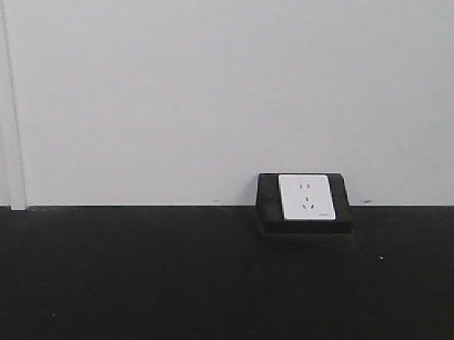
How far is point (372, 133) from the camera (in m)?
0.956
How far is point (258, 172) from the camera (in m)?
0.974
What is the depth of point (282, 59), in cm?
89.1
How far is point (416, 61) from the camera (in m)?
0.898
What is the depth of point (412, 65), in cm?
90.2
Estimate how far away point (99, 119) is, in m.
0.939
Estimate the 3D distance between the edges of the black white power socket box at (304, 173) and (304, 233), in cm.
10.6
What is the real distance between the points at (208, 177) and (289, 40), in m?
0.275
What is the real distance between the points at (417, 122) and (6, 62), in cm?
70.2
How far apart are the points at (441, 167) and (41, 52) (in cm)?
72.3
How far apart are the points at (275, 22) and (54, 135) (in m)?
0.413
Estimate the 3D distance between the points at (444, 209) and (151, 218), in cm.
53.5
